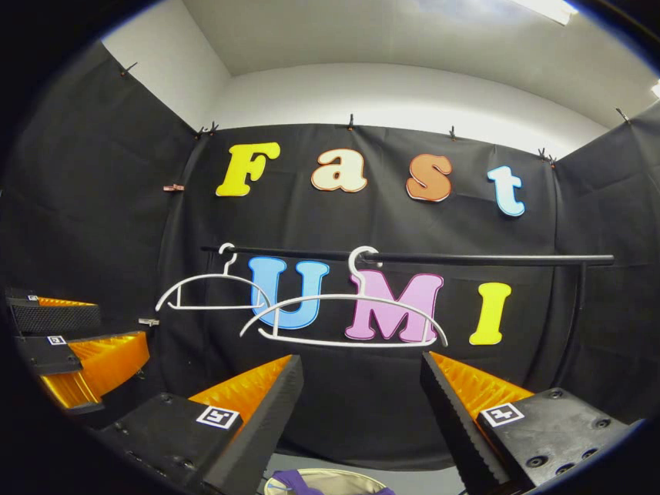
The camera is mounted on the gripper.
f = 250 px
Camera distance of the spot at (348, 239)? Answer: 95.9 centimeters.
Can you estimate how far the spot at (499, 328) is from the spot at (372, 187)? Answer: 86.4 centimeters.
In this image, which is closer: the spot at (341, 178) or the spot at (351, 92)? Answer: The spot at (341, 178).
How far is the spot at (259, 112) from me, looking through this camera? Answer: 123.9 centimeters.
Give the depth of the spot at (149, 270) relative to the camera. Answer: 88.7 centimeters.
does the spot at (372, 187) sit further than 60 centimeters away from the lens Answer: Yes.
